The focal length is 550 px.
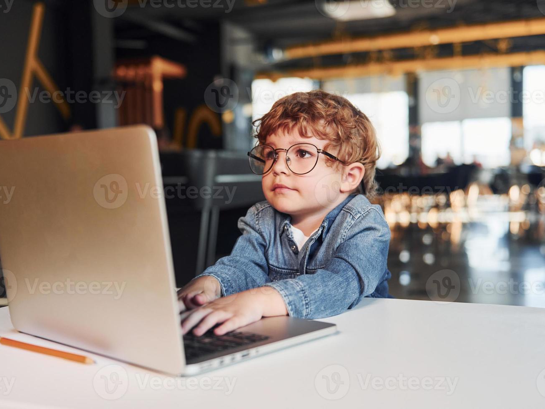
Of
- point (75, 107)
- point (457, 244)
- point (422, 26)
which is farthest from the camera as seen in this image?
point (422, 26)

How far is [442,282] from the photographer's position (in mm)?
3548

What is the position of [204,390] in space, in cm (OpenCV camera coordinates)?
(-6, 16, 47)

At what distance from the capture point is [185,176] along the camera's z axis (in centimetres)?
325

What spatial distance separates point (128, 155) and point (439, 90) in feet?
44.9

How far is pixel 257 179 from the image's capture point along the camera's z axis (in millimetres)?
4092

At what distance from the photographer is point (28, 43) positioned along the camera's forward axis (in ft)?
20.6

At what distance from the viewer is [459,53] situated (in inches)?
445

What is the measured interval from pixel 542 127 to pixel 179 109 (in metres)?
7.97

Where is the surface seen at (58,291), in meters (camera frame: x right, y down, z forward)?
(-0.23, 0.09, 0.58)

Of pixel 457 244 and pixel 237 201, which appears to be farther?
pixel 457 244

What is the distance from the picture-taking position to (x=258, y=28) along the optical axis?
32.9ft

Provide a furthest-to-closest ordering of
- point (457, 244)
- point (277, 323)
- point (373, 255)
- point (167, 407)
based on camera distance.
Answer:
point (457, 244), point (373, 255), point (277, 323), point (167, 407)

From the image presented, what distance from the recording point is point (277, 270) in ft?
3.44

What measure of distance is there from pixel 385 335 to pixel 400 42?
897 cm

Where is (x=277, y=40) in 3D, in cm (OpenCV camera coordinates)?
(11, -324, 1087)

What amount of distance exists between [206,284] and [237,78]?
29.2 feet

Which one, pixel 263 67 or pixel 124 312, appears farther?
pixel 263 67

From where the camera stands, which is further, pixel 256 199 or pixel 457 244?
pixel 457 244

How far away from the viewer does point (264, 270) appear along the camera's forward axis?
3.45ft

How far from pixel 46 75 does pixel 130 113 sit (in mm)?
3146

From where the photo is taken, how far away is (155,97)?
929cm

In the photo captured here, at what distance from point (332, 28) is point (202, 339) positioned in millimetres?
9924
